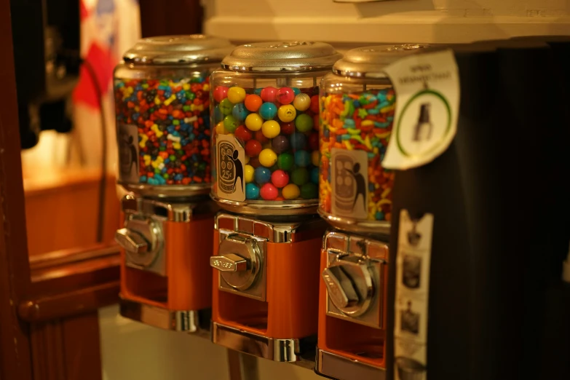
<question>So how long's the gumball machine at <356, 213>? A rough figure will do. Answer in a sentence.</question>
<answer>Lengthwise, the gumball machine at <356, 213> comes in at around 0.5 m.</answer>
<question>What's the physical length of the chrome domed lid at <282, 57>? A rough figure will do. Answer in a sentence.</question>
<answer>Based on the photo, the length of the chrome domed lid at <282, 57> is estimated at 0.2 m.</answer>
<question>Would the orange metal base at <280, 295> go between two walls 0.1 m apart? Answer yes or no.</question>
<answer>no</answer>
